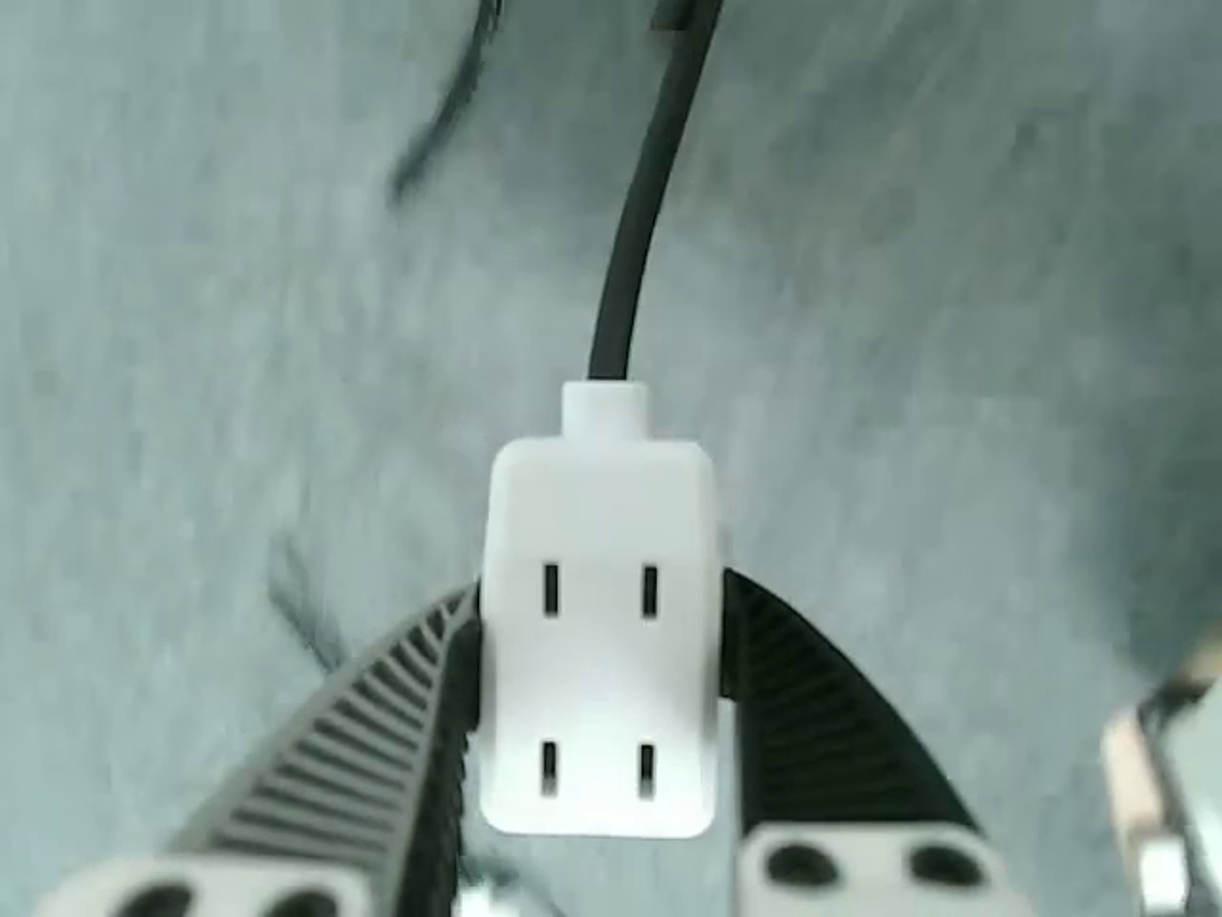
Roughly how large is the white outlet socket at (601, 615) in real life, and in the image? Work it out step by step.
Real size: about 6.2 cm
Opposite edges: (596, 835), (607, 382)
Apparent size = sqrt((607 - 596)^2 + (835 - 382)^2) = 453 px
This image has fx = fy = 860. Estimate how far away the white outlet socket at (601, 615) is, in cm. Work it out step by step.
Depth = focal length * real size / apparent size = 860 * 6.2 / 453 = 11.8 cm
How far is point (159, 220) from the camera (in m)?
0.254
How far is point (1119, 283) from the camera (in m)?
0.205
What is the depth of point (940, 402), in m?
0.222
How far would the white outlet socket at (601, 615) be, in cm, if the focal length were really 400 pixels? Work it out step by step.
Depth = focal length * real size / apparent size = 400 * 6.2 / 453 = 5.5 cm
